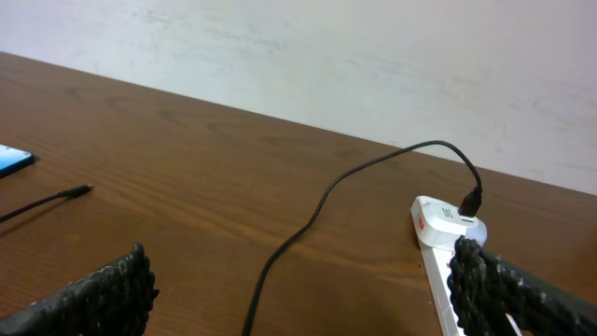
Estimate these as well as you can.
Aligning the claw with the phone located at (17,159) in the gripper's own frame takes 33.7 cm to the left and 7.0 cm down.
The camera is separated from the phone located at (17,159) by 36.1 cm.
